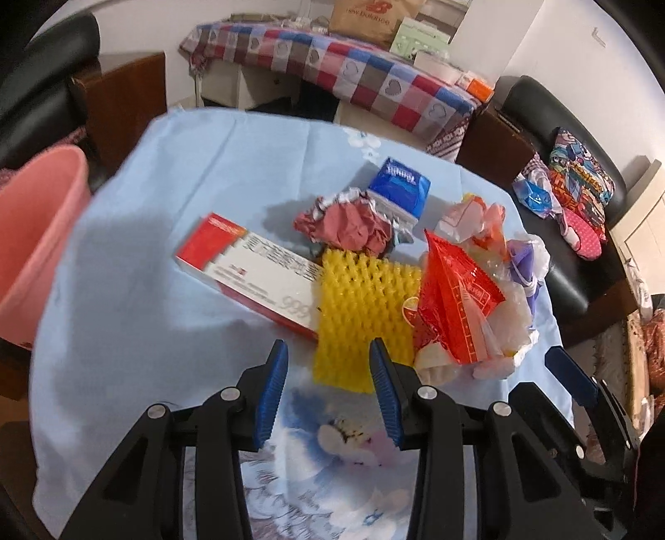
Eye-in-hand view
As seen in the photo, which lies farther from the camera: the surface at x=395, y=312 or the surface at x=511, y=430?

The surface at x=395, y=312.

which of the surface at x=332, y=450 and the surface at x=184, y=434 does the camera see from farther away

The surface at x=332, y=450.

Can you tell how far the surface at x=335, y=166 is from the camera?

Around 24.3cm.

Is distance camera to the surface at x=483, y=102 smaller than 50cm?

No.

